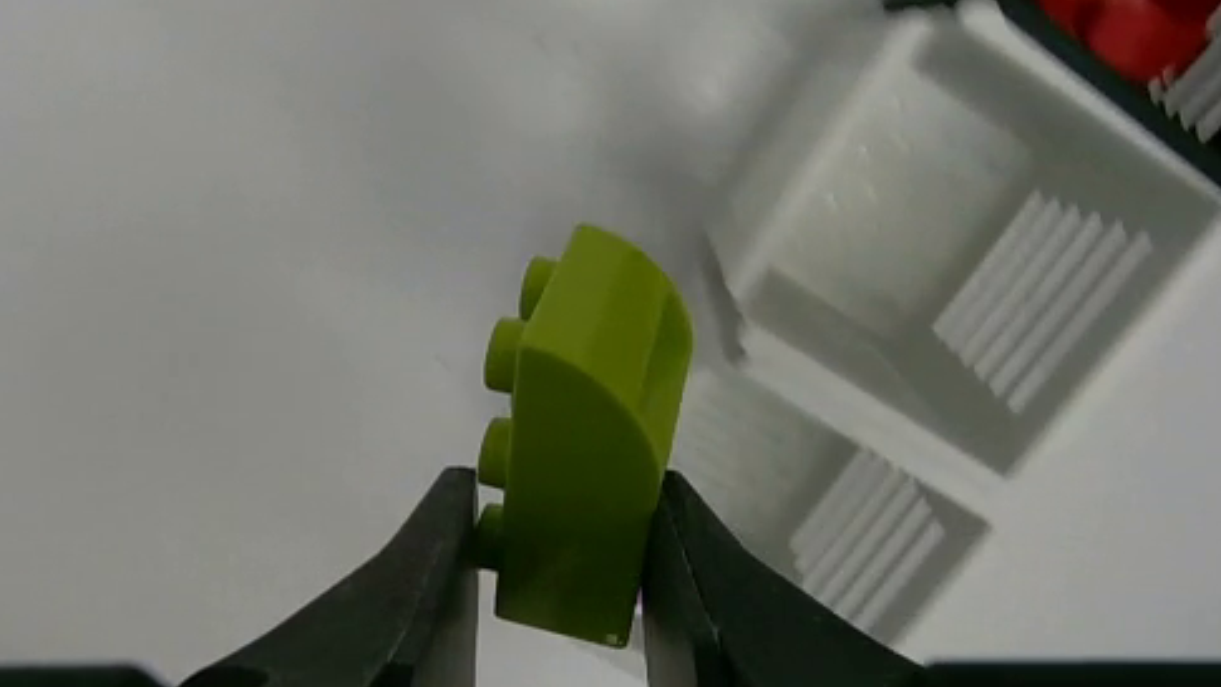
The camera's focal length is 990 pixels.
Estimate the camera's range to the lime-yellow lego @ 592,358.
About 0.114 m
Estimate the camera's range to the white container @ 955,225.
About 0.309 m
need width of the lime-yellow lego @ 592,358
About 0.021 m
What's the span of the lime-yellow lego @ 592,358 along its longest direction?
About 0.054 m
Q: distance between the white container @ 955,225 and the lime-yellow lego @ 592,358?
About 0.230 m
